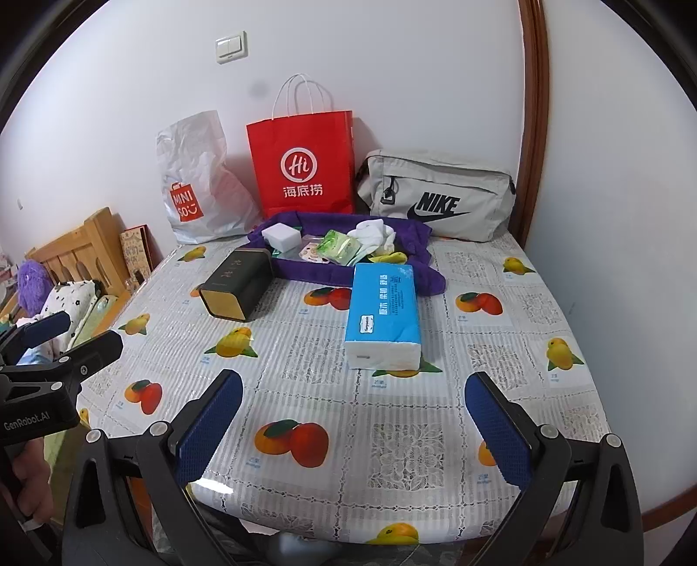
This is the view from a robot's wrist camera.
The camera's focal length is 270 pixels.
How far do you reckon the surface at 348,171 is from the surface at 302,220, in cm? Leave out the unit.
16.2
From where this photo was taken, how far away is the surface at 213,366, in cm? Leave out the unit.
33.1
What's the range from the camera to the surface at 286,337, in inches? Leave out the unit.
14.8
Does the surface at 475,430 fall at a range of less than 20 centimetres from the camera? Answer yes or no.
No
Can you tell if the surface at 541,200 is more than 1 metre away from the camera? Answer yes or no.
No
